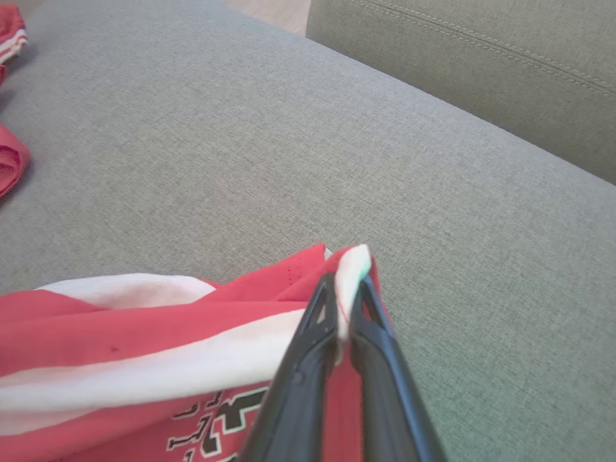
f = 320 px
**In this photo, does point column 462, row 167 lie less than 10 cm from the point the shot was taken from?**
No.

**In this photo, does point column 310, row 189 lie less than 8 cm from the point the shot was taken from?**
No.

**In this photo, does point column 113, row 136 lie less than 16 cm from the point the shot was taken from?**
No.

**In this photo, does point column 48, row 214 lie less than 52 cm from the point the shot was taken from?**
Yes.

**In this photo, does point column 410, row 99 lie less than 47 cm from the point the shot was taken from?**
Yes.

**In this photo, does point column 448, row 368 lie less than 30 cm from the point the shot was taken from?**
Yes.

